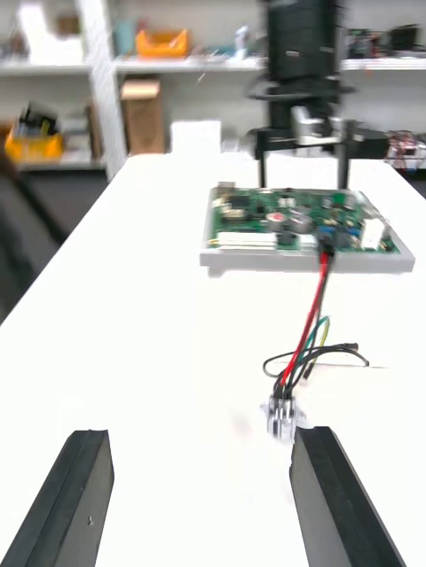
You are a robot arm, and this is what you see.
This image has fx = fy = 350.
From the camera's point of view, which is nearer: pixel [60, 116] or the board at [293, 218]? -> board at [293, 218]
Do you think pixel [135, 94] or the table at [195, 372] is closer to the camera? -> table at [195, 372]
How far off is pixel [100, 74] from whoever took this picture? Answer in metres. Round it. Digits only. -> 2.3
Farther one, pixel [154, 326] or pixel [144, 101]? -> pixel [144, 101]
What is the distance between the camera and pixel [394, 537]? Answer in metres. Round it. Digits only. -> 0.3
How far does pixel [353, 102] lie from the point of view of this shot? Answer in metres. Round it. Digits only. -> 2.6
